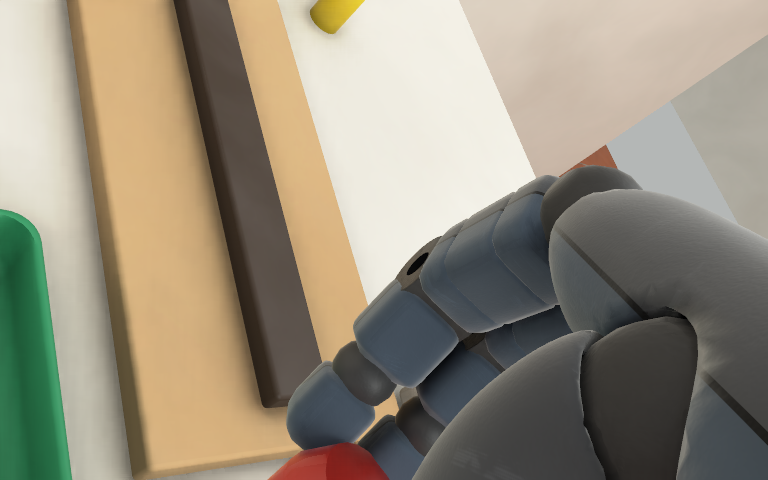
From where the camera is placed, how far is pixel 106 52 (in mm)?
281

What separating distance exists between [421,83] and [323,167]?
15.7 centimetres

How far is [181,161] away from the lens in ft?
0.914

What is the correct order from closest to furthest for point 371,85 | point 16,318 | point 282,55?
1. point 16,318
2. point 282,55
3. point 371,85

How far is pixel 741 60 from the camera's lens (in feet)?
11.717

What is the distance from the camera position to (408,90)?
1.477ft

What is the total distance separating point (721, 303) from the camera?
69 millimetres

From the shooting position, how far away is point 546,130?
1544 millimetres

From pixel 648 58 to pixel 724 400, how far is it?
4.836 ft

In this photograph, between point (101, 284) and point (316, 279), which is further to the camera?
point (316, 279)

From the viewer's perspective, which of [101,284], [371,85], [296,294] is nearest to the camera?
[101,284]

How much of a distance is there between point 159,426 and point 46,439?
3.7 centimetres

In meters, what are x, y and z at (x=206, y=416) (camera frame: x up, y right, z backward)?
(-0.057, -0.058, -0.231)

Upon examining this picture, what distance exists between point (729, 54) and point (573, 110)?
337mm

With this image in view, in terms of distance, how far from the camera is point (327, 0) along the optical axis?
408 mm

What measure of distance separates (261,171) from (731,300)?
23.8 cm

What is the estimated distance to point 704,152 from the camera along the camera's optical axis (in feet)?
12.026

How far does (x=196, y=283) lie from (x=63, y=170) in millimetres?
63

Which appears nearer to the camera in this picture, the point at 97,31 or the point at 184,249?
the point at 184,249

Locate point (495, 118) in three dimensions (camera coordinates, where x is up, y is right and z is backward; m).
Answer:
(0.087, 0.080, -0.513)

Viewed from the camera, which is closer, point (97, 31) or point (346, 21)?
point (97, 31)

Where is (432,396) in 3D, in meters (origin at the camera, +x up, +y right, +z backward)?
(-0.033, 0.010, -0.149)

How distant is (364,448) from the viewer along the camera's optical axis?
156mm
